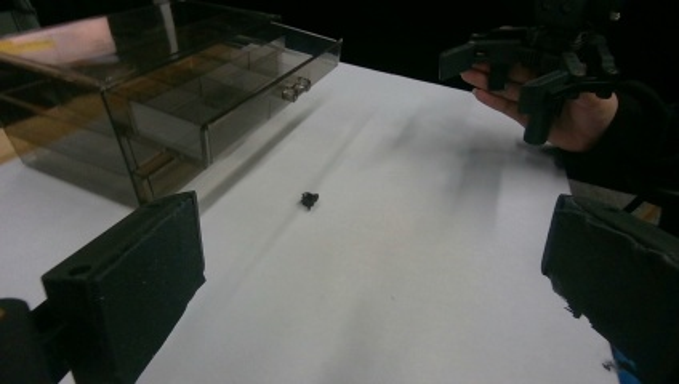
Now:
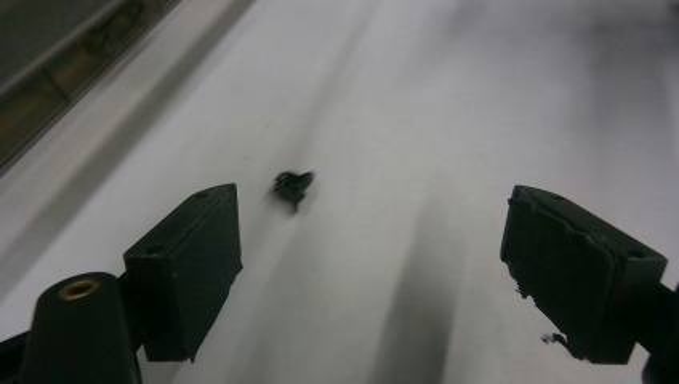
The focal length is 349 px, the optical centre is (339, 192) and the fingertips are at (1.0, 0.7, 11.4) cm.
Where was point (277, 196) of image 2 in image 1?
[301, 202]
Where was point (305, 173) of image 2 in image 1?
[315, 193]
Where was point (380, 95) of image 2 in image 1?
[354, 170]
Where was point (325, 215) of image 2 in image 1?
[323, 213]
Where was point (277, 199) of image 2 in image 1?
[301, 205]
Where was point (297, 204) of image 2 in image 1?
[309, 207]
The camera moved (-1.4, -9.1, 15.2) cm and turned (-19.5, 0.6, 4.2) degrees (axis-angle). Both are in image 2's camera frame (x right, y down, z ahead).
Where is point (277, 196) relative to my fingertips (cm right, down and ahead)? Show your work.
In image 1: (301, 202)
Lens distortion: small
With the camera's turn undone = (301, 202) rotated by (19.5, -0.6, -4.2) degrees = (292, 83)
Disparity in y = 83 - 196 = -113 px
Pixels from centre = 83 - 192 = -109 px
Depth = (focal length · move down - pixels from centre · move ahead) / disparity = (349 · (-9.1) - (-109) · 15.2) / (-113) = (-3175.9 - (-1656.8)) / (-113) = -1519.1 / (-113) = 13.4 cm
Right of the camera = (x - centre x) · depth / focal length = (277 - 339) · 13.4 / 349 = -2.4 cm
Down from the camera = (y - centre y) · depth / focal length = (196 - 192) · 13.4 / 349 = 0.2 cm
Offset = (right, down, depth) - fingertips = (-2.4, 0.2, 13.4) - (1.0, 0.7, 11.4) = (-3.4, -0.5, 2.0) cm
If I closed now, would that point be between the fingertips? no
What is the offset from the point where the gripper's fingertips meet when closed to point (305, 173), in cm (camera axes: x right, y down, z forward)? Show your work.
In image 1: (315, 193)
Lens distortion: small
With the camera's turn undone = (315, 193) rotated by (19.5, -0.6, -4.2) degrees = (305, 72)
Disparity in y = 72 - 173 = -101 px
Pixels from centre = 72 - 192 = -120 px
Depth = (focal length · move down - pixels from centre · move ahead) / disparity = (349 · (-9.1) - (-120) · 15.2) / (-101) = (-3175.9 - (-1824)) / (-101) = -1351.9 / (-101) = 13.4 cm
Right of the camera = (x - centre x) · depth / focal length = (305 - 339) · 13.4 / 349 = -1.3 cm
Down from the camera = (y - centre y) · depth / focal length = (173 - 192) · 13.4 / 349 = -0.7 cm
Offset = (right, down, depth) - fingertips = (-1.3, -0.7, 13.4) - (1.0, 0.7, 11.4) = (-2.3, -1.4, 2.0) cm
If I closed now, would that point be between the fingertips? no
